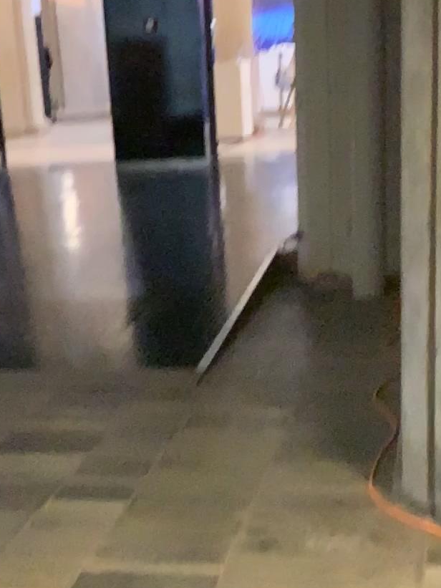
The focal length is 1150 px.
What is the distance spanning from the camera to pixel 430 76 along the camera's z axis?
11.5 feet

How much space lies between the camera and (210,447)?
467cm

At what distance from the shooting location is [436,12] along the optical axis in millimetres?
3421

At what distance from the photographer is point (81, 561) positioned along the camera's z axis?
3.52 meters

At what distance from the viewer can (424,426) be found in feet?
12.3
